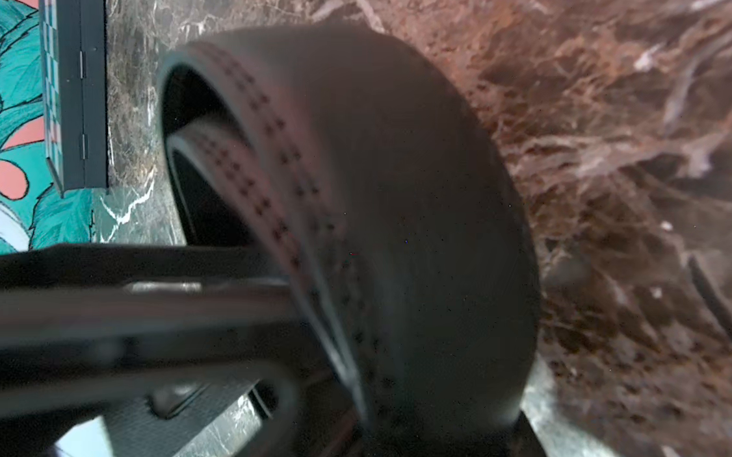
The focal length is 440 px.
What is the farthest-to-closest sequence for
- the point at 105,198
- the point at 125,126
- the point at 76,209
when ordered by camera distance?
the point at 76,209 > the point at 105,198 > the point at 125,126

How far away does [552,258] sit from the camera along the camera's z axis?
9.8 cm

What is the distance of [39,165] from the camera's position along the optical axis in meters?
0.592

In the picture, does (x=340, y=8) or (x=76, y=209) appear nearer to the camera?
(x=340, y=8)

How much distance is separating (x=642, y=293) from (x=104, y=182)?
0.508 meters

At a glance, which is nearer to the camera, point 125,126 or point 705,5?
point 705,5

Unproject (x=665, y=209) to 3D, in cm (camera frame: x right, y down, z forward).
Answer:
(5.8, -0.3, 7.8)

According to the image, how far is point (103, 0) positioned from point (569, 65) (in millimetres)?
462

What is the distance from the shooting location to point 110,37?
418mm

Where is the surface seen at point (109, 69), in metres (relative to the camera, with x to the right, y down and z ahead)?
(-0.232, -0.140, 0.429)

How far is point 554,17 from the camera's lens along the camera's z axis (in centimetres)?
8.9

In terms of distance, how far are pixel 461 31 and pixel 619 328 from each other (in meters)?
0.077

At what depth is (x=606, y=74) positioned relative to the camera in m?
0.082

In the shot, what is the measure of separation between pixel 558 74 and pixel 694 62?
0.089 ft

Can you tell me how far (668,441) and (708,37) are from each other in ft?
0.239

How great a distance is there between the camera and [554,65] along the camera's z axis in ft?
0.299

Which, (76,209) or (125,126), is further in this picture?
(76,209)

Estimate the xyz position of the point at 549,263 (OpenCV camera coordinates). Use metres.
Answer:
(0.043, 0.007, 0.099)

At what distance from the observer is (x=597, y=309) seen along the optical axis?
9.1 centimetres

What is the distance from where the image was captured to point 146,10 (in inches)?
12.70

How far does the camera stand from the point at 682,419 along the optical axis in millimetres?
81

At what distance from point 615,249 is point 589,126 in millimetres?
25

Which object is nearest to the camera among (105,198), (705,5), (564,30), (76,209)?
(705,5)
